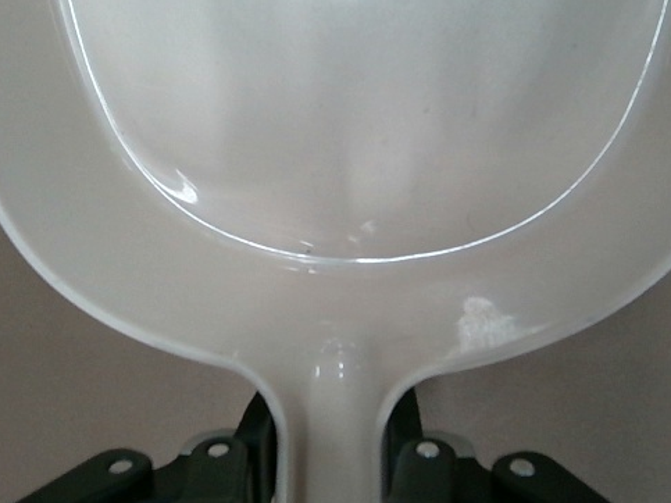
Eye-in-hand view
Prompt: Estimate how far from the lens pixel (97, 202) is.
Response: 18.5 cm

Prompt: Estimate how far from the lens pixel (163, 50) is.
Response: 19.9 cm

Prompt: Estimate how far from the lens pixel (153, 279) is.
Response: 17.5 cm

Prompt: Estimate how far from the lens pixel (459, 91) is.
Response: 18.8 cm

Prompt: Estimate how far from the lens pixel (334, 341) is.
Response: 16.7 cm

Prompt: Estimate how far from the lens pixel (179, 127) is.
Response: 20.4 cm

